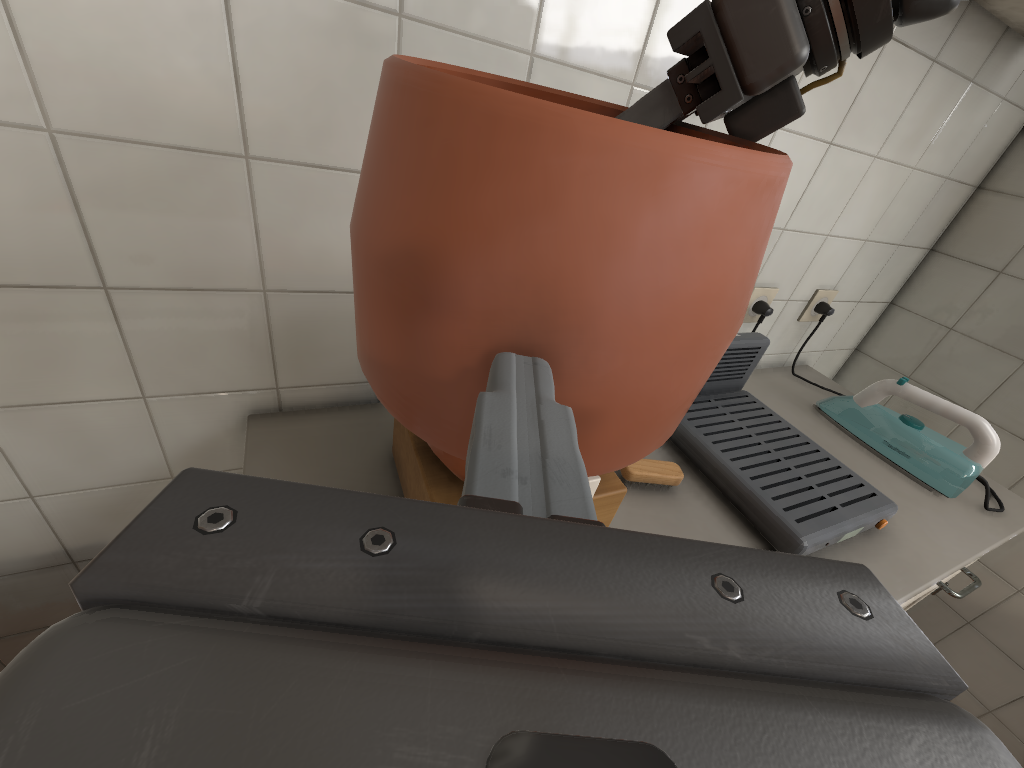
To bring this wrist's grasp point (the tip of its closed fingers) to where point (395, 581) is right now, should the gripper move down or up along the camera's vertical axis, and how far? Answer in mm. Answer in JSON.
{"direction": "down", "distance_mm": 26}

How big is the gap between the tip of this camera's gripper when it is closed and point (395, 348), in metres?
0.068

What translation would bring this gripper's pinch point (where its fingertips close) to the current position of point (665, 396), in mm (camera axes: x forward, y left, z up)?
(37, -67, -7)

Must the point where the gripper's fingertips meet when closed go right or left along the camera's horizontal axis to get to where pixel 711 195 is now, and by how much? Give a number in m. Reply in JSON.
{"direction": "right", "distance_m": 0.066}

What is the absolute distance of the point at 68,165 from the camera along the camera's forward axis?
393 millimetres

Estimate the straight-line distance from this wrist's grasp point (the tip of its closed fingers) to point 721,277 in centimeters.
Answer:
8.9

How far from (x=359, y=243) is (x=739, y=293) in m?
0.166

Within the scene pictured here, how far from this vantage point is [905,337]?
3.780ft

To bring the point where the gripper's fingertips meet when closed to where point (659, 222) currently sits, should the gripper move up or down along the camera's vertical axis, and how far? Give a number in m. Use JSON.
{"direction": "up", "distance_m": 0.053}

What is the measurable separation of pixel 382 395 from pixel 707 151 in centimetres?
17.2

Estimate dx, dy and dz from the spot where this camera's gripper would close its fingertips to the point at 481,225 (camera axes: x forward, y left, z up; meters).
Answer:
(-0.006, 0.013, 0.053)

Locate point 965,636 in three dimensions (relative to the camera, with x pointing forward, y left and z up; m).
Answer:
(1.088, -1.164, -0.648)

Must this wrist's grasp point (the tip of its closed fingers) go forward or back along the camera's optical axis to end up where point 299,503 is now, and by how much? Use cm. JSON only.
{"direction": "back", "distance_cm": 9.3}

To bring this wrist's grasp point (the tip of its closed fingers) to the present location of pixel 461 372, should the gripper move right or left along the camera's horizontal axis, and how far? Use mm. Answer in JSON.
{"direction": "left", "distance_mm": 23}

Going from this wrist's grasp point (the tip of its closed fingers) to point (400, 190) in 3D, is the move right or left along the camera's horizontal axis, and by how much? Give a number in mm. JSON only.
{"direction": "left", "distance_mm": 44}

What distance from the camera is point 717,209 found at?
14.7cm

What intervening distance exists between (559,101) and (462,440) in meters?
0.232

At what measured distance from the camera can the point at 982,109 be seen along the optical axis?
85.2cm

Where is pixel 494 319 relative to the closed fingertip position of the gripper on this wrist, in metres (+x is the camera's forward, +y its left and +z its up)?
(0.005, 0.008, 0.022)

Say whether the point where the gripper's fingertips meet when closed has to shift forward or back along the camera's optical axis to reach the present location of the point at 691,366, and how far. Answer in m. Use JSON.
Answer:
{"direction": "forward", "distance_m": 0.031}
